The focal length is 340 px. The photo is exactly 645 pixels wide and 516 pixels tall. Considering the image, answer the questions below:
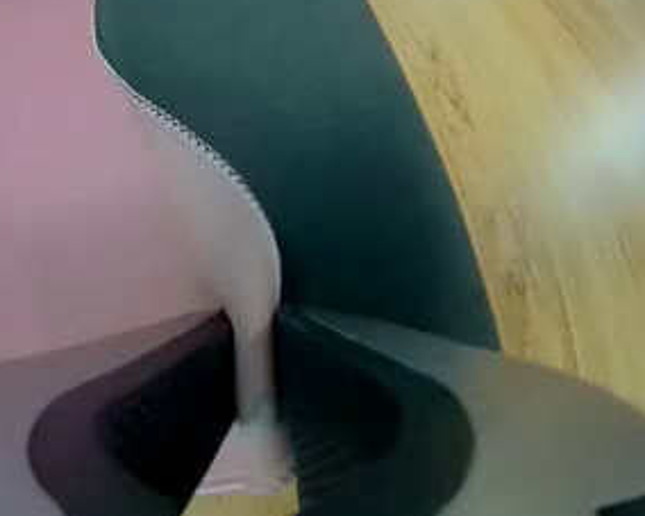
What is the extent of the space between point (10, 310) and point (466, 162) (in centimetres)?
22.2

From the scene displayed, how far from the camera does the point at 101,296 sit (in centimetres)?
12.3

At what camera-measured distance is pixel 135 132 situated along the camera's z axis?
136 millimetres

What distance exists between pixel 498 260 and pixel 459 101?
0.091 m

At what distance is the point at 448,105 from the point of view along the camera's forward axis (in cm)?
18.0

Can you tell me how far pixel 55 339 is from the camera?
0.120 metres

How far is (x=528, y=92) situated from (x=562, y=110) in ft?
0.103

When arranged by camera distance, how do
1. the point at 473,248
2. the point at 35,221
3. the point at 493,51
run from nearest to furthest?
the point at 35,221 → the point at 473,248 → the point at 493,51

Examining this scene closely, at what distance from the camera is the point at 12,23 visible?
4.84 inches

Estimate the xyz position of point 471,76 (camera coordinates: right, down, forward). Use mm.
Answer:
(98, -106, 191)

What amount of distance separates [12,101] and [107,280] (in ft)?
0.371

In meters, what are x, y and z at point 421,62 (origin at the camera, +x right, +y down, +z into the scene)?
(0.064, -0.112, 0.182)

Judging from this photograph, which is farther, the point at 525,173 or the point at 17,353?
the point at 525,173

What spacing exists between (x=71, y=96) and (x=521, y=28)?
32.8 centimetres

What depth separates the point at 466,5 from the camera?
0.697ft

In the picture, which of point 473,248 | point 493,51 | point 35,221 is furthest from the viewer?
point 493,51

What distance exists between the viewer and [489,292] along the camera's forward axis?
0.161 meters

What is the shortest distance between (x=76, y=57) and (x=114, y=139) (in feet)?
0.210

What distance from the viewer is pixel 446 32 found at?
0.196 meters

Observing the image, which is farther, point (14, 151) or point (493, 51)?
point (493, 51)

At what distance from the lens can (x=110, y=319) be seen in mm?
131

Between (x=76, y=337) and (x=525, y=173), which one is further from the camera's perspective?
(x=525, y=173)

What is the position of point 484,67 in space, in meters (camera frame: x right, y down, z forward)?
(0.113, -0.117, 0.198)
